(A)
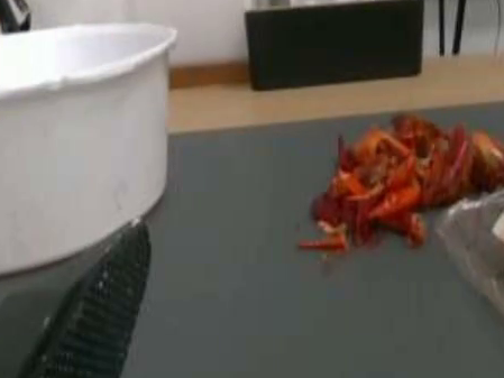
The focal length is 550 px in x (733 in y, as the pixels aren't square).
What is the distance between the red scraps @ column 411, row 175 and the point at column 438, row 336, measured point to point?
135 mm
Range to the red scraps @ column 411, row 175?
350 mm
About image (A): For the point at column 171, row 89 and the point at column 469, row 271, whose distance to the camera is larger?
The point at column 171, row 89
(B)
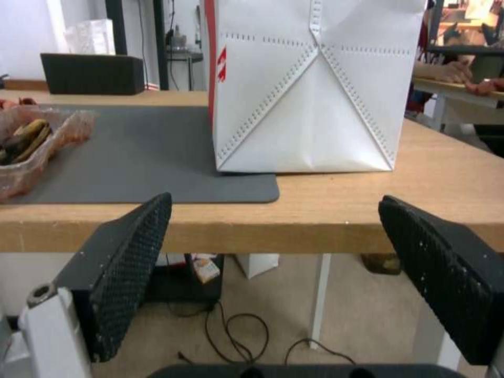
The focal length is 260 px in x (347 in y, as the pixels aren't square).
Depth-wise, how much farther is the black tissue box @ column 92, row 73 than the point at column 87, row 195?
457 mm
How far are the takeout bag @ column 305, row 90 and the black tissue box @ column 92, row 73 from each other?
656 mm
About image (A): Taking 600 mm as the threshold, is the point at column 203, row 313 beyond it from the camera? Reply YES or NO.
NO
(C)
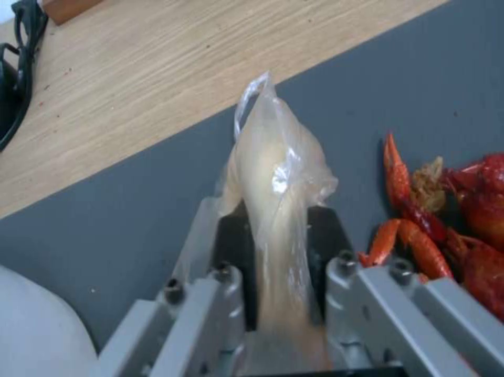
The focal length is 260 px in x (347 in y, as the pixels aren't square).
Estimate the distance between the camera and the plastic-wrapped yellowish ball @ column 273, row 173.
119 mm
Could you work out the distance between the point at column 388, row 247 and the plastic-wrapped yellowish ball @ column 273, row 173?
68 mm
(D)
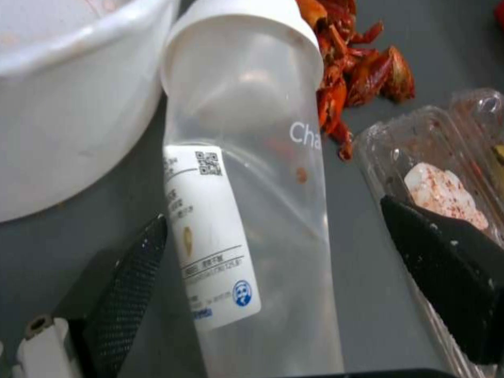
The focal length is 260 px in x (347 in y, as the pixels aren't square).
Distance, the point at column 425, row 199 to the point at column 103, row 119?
210 mm
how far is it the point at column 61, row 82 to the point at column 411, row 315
206 mm
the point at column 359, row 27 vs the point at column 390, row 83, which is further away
The point at column 359, row 27
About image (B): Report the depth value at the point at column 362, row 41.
244 mm
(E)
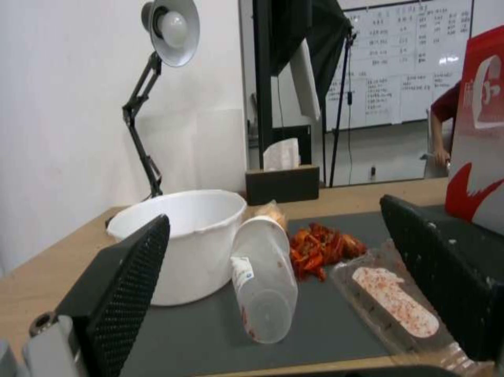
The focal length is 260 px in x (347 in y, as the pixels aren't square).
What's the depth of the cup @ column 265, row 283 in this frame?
284 mm
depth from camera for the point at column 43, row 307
402 mm
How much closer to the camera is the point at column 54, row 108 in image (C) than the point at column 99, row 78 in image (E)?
548 mm
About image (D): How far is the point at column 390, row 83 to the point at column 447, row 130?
58 mm
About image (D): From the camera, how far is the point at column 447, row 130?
229 mm
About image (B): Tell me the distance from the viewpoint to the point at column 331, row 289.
1295 mm
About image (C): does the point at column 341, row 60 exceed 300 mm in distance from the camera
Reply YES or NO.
NO
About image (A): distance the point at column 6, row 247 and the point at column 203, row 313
134 mm
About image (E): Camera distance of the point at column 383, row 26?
2426 mm
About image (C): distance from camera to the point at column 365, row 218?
144 mm
